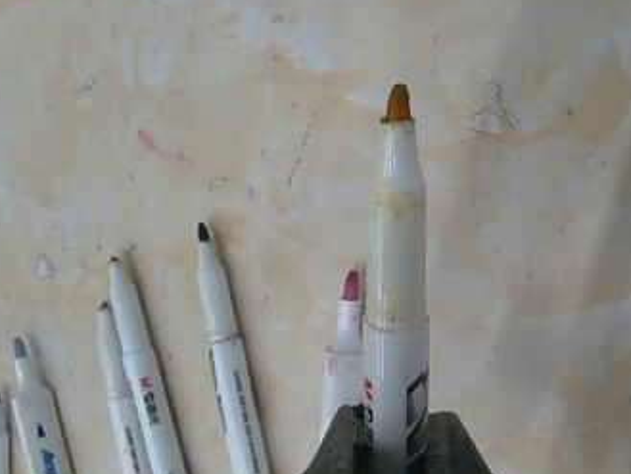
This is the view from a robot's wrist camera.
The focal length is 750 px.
The range from the camera to the spot at [607, 196] is 0.16 meters.
The distance from the spot at [367, 73] to the spot at [614, 20] is 0.06 meters.
The z-distance from the camera to the spot at [614, 20] is 0.16 meters.
